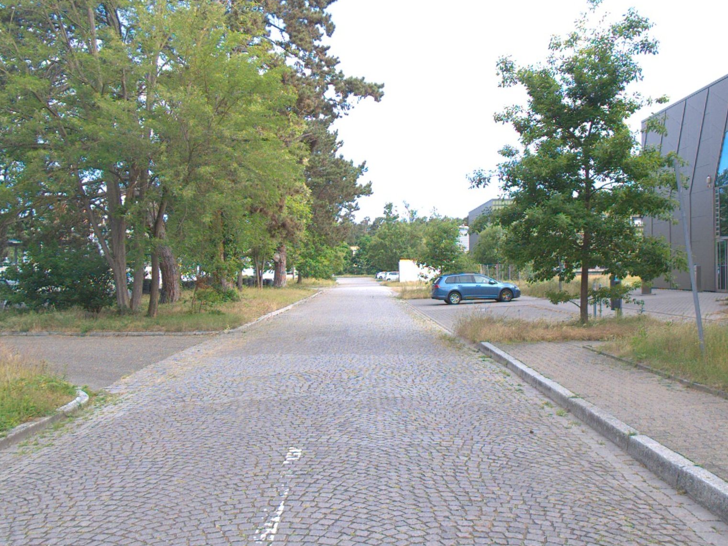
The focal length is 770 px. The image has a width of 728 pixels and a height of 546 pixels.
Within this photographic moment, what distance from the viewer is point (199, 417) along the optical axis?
28.3 feet

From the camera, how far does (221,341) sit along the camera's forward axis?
19.3m

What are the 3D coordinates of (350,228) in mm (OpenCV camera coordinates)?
(-1203, -3710, 67637)

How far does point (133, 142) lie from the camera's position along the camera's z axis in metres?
20.8

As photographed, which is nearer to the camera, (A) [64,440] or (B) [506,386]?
(A) [64,440]

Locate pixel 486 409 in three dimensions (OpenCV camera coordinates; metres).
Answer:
(1.44, 1.53, 9.08)

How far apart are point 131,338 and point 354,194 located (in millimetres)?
39574

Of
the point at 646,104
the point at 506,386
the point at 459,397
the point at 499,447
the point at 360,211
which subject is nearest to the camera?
the point at 499,447

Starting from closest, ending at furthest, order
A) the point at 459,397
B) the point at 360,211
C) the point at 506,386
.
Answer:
the point at 459,397
the point at 506,386
the point at 360,211

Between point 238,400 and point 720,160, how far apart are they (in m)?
34.6

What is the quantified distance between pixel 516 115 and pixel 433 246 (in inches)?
1249

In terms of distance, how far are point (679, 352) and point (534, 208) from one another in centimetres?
659

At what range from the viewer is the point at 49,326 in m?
21.3

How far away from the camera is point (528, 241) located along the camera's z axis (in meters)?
18.9

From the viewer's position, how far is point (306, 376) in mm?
11591

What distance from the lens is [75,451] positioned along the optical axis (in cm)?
718

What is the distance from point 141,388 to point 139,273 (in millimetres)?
12909

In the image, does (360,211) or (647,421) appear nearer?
(647,421)

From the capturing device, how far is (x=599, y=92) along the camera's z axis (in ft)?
58.9

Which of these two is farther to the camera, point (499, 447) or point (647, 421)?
point (647, 421)

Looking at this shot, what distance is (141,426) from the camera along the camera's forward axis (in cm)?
822

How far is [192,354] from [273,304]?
61.9 feet

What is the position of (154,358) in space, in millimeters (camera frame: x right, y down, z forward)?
(-4107, 1593, 15198)
